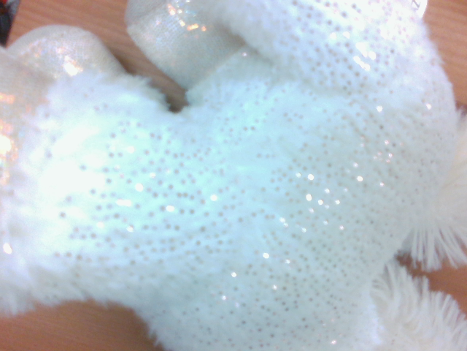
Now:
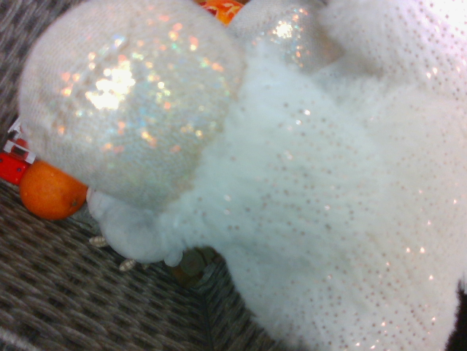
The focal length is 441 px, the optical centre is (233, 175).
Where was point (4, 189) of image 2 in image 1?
out of view
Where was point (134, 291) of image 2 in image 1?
out of view
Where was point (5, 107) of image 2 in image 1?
out of view
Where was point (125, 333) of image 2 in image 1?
out of view
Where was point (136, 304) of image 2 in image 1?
out of view
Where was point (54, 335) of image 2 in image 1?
out of view
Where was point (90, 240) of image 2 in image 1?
out of view
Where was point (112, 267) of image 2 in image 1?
out of view
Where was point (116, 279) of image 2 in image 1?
out of view
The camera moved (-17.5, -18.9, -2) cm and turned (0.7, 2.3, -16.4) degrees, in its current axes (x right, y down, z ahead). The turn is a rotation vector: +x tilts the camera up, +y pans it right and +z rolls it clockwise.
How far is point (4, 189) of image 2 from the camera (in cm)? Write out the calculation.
Same point in image 1: out of view, so can't triangulate
Depth by eye ≈ 57.7 cm
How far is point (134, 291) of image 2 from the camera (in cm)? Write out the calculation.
Same point in image 1: out of view, so can't triangulate
Depth by eye ≈ 51.2 cm
